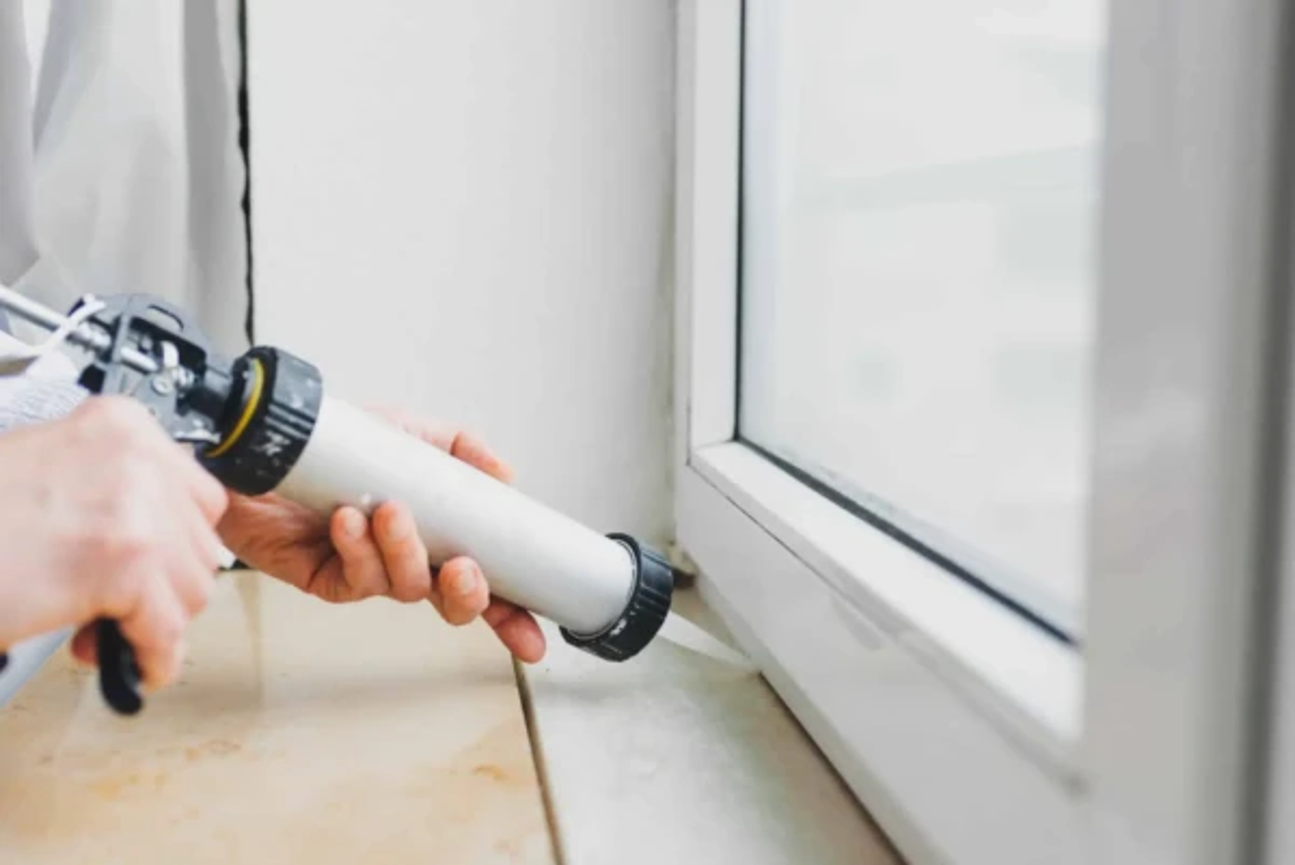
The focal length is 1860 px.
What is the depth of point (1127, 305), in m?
0.760
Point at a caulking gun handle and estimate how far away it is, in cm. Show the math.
Pixel: (117, 669)
Endpoints: (104, 620), (128, 715)
Span in the image = √((128 − 104)² + (715 − 620)²) = 98 px
Actual span ≈ 4.4 cm
Distance = focal length × actual span / span in the image = 1860 × 4.4 / 98 = 83.5 cm
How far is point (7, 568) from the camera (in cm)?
85.4
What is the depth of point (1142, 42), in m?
0.746
